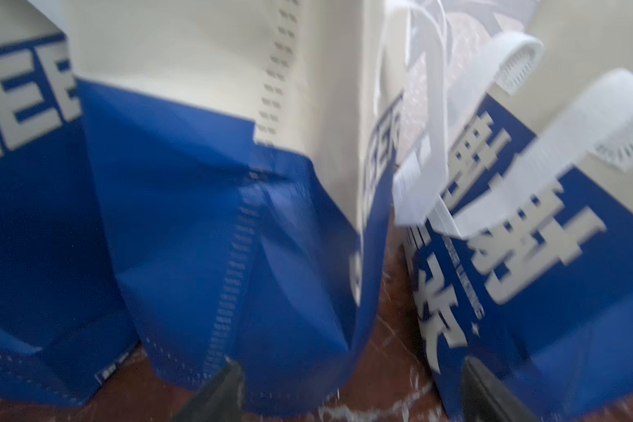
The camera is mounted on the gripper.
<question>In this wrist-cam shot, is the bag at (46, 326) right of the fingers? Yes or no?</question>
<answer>no</answer>
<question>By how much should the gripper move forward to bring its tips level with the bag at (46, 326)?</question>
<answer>1.4 inches</answer>
